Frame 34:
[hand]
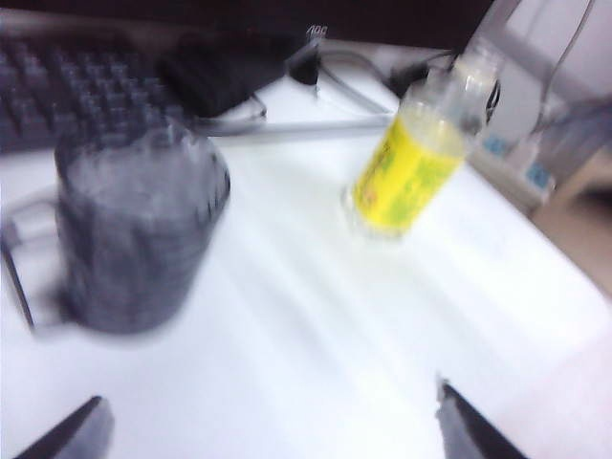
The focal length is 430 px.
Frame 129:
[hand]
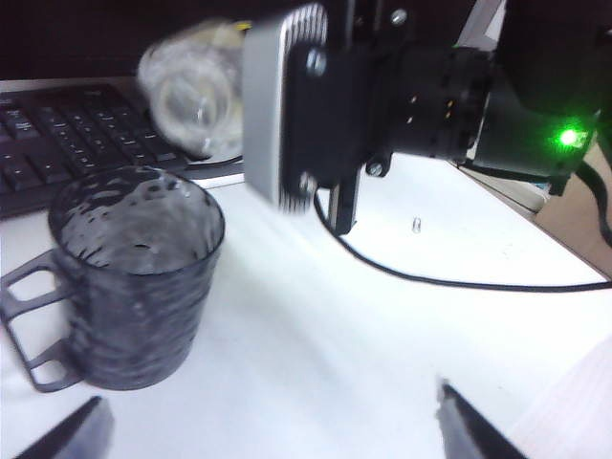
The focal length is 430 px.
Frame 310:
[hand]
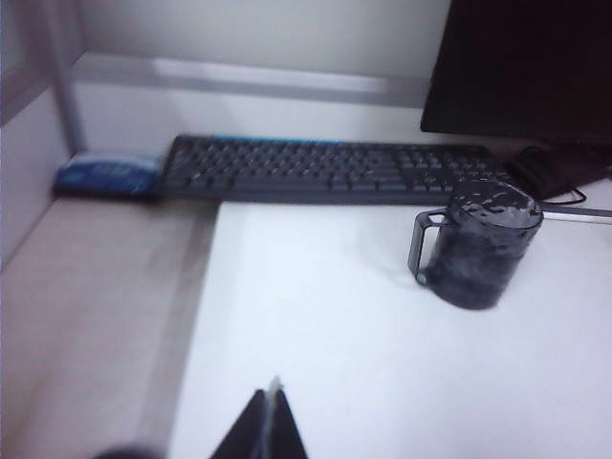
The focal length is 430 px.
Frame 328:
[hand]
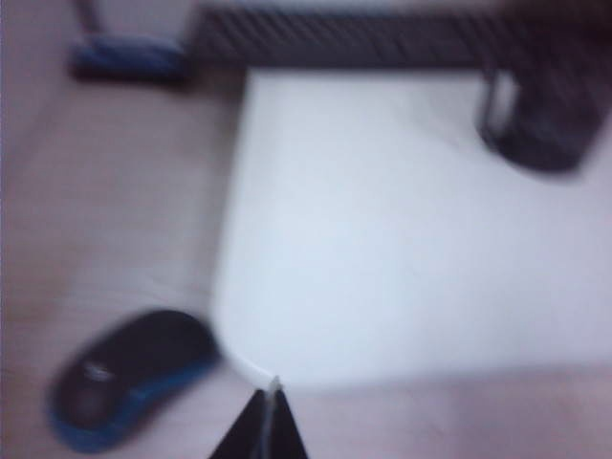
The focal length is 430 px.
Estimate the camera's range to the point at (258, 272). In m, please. 0.263
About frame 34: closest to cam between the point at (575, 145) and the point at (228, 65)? point at (228, 65)
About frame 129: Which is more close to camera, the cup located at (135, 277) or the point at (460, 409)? point at (460, 409)
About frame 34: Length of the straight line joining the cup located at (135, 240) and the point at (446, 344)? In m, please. 0.248
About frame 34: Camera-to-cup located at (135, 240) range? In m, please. 0.185
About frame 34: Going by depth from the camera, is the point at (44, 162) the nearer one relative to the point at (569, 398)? yes
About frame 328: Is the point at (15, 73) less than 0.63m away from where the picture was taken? yes
